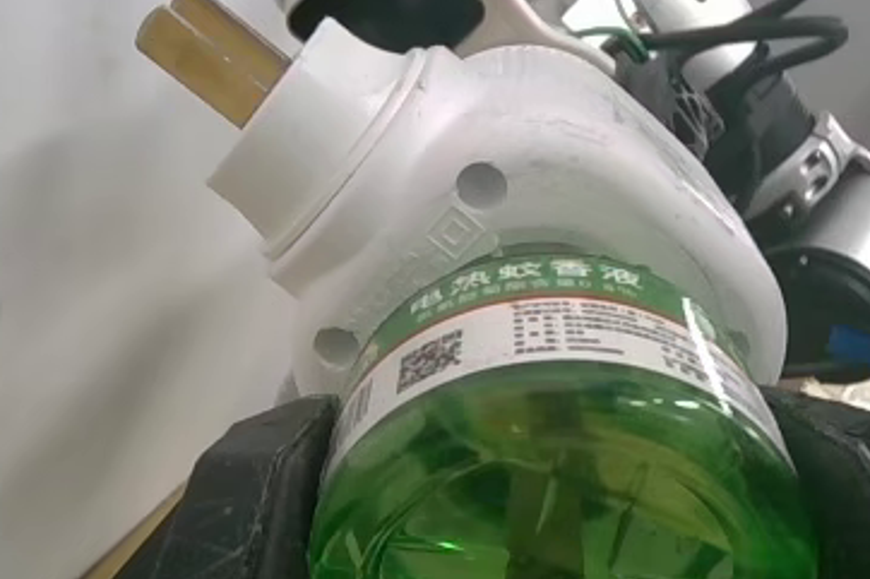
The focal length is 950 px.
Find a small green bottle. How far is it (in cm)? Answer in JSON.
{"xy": [563, 548], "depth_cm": 8.2}
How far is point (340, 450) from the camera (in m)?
0.082
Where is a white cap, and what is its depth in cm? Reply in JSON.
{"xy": [284, 164], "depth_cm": 10.9}
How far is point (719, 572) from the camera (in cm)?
7.9
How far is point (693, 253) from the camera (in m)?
0.110
